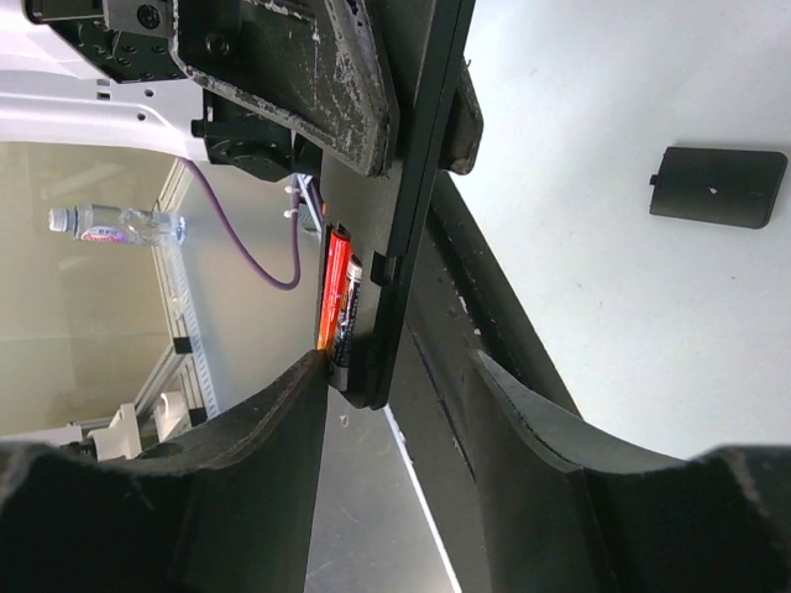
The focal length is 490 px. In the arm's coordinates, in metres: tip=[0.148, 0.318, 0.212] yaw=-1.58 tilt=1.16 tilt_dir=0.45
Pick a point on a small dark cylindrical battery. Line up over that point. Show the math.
Small dark cylindrical battery: at (341, 346)
Where the gripper would land: (397, 354)
Gap right in the image: about -0.003 m
Gap up in the image: about 0.003 m
Image right, in the arm's axes = (cos(yaw), sin(yaw)) = (cos(-1.58), sin(-1.58)) = (-0.009, -1.000)
Image up, in the arm's axes = (-sin(yaw), cos(yaw)) = (1.000, -0.009)
Move = gap right * image right + gap up * image up = -0.003 * (-0.009, -1.000) + 0.003 * (1.000, -0.009) = (0.003, 0.003) m
New position = tip + move = (0.148, 0.318) + (0.003, 0.003) = (0.151, 0.321) m
Length of the move = sqrt(0.003^2 + 0.003^2) = 0.004 m
Lined up before moving (within 0.02 m)? 0.004 < 0.02, so yes
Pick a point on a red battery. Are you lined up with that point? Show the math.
Red battery: at (339, 253)
Where the gripper would land: (397, 354)
Gap right in the image: about 0.005 m, after correcting for the viewing angle (in raw pixels, the point is left of the landing spot)
Gap up in the image: about 0.028 m
Image right, in the arm's axes = (cos(yaw), sin(yaw)) = (cos(-1.58), sin(-1.58)) = (-0.009, -1.000)
Image up, in the arm's axes = (-sin(yaw), cos(yaw)) = (1.000, -0.009)
Move = gap right * image right + gap up * image up = 0.005 * (-0.009, -1.000) + 0.028 * (1.000, -0.009) = (0.028, -0.005) m
New position = tip + move = (0.148, 0.318) + (0.028, -0.005) = (0.176, 0.313) m
Length of the move = sqrt(0.028^2 + (-0.005)^2) = 0.028 m
Lined up (within 0.02 m)? 0.028 >= 0.02, so no
